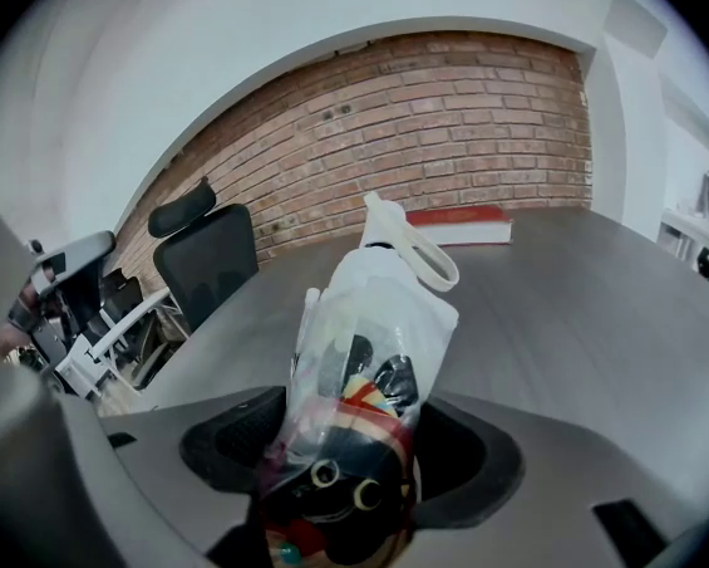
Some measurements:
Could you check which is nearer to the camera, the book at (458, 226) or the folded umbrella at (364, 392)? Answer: the folded umbrella
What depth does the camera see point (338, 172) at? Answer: roughly 0.707 metres
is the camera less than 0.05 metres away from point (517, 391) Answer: no
